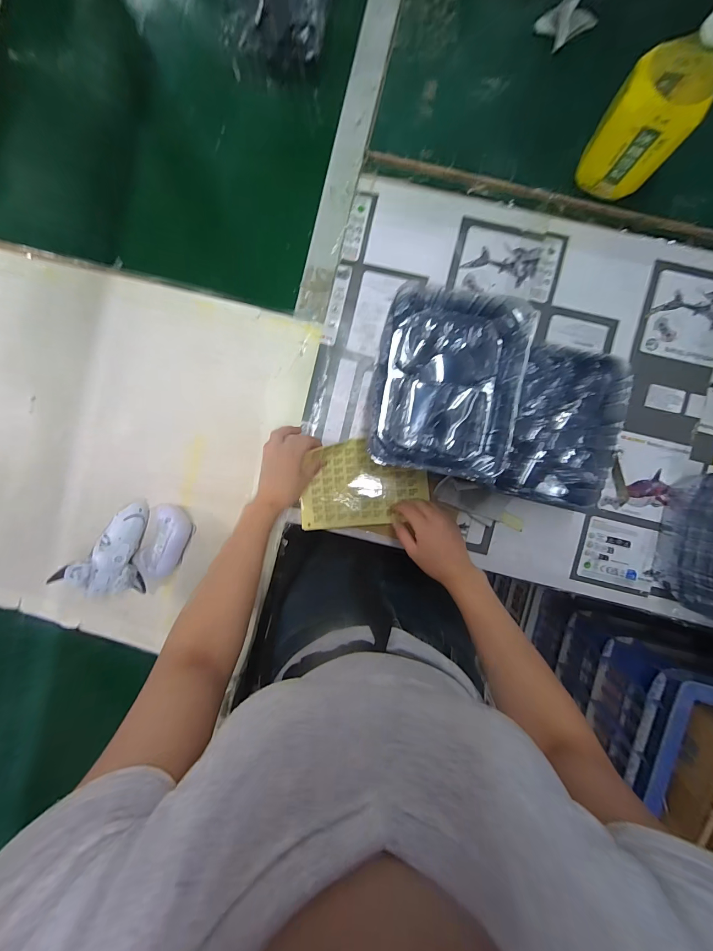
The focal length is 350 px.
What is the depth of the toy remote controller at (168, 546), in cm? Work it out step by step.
Opposite edges: (178, 506), (148, 587)
Actual size ≈ 14.3 cm
Size in pixels = √((178 − 148)² + (587 − 506)²) = 86 px
Distance from the camera = focal length × actual size ÷ size in pixels = 350 × 14.3 ÷ 86 = 58.2 cm
